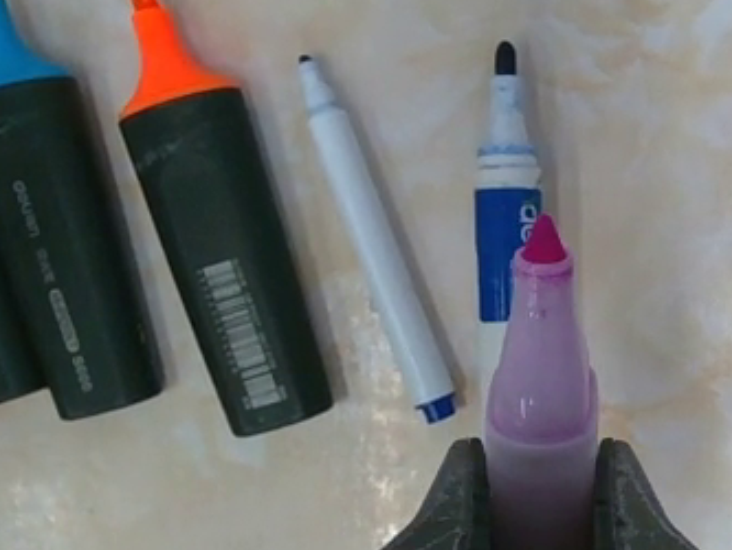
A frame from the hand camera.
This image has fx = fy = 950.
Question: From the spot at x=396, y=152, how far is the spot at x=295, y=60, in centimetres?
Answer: Roughly 3.1cm.

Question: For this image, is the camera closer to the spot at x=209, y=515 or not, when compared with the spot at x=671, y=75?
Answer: No.

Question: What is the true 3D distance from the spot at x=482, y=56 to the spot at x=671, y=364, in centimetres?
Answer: Roughly 8.0cm.

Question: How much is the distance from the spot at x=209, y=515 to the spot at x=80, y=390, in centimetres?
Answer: Roughly 4.1cm.

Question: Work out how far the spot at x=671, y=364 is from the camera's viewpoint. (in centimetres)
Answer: Roughly 20.2cm.

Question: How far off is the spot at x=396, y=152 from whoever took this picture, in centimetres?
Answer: Roughly 21.8cm.

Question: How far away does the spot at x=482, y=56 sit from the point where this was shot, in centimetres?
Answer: Roughly 21.2cm.

